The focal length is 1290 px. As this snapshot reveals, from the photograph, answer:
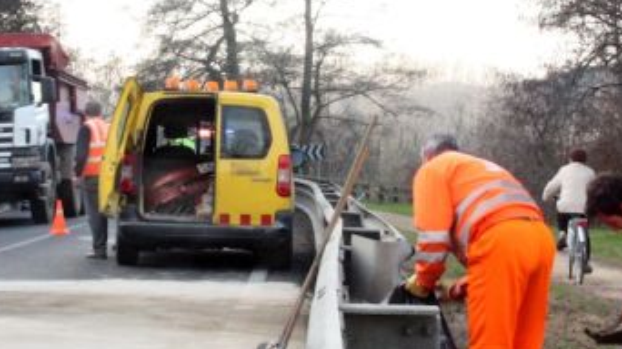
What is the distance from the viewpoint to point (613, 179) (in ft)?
17.9

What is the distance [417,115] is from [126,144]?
3186 cm

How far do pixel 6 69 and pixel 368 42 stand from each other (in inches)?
954

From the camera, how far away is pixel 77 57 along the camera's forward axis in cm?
4109

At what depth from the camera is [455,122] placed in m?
51.6

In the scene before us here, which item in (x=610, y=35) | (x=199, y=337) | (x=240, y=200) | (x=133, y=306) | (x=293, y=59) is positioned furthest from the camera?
(x=293, y=59)

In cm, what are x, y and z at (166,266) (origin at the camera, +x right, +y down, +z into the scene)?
(-165, 105, 1461)

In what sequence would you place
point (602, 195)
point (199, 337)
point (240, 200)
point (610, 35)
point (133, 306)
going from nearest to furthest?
point (602, 195) < point (199, 337) < point (133, 306) < point (240, 200) < point (610, 35)

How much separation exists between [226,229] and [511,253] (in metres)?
8.33

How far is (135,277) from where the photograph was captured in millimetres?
13205

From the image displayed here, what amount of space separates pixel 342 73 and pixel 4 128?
25.0 m

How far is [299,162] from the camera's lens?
15.0m

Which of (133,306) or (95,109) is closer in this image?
(133,306)

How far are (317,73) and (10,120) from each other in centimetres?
2457

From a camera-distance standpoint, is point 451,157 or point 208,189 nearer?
point 451,157

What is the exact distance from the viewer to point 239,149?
13820 mm

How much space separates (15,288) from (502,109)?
17660 millimetres

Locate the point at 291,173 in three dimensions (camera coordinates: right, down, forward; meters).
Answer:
(-0.21, -0.01, 13.90)

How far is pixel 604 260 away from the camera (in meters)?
20.6

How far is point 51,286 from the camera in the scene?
12064 millimetres

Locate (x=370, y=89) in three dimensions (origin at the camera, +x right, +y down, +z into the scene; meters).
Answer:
(2.08, -3.01, 46.30)

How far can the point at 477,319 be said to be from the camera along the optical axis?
553 cm

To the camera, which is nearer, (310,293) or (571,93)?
(310,293)
